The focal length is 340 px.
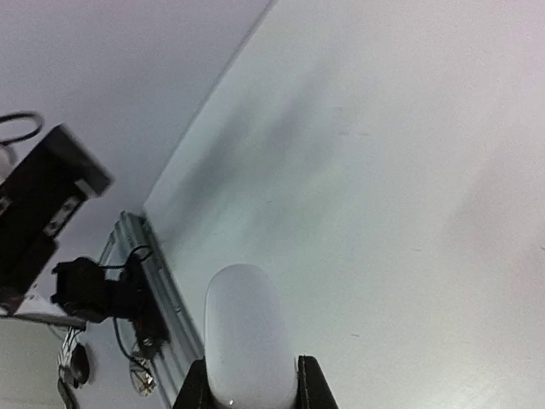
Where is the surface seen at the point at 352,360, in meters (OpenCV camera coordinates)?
(0.075, 0.144, 0.290)

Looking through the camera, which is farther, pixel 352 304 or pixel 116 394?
pixel 116 394

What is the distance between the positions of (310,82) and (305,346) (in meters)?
0.32

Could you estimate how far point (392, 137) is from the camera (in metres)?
0.33

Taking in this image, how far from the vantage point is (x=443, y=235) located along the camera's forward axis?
0.883 ft

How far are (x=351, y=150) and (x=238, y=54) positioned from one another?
1.099 feet

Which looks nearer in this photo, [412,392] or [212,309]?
[212,309]

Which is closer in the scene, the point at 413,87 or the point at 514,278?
the point at 514,278

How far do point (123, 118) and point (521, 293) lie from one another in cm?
60.0

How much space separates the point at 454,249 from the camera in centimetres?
25.9

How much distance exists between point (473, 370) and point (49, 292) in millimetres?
538

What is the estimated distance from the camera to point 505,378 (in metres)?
0.20

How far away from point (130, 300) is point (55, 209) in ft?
1.00

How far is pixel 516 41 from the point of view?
252 mm

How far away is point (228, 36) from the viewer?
1.833 ft

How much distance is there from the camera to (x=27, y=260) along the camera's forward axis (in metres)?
0.22

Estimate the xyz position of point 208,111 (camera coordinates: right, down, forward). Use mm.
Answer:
(-112, -164, 585)

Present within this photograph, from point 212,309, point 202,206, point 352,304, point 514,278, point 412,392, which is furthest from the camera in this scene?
point 202,206

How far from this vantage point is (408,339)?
26.3cm

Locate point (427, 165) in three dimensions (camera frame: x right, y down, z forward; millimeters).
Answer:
(143, -36, 295)

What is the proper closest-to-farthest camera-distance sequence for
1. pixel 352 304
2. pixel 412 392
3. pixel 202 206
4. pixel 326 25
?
1. pixel 412 392
2. pixel 352 304
3. pixel 326 25
4. pixel 202 206

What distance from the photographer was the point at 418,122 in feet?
1.02

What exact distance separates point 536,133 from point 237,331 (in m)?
0.29
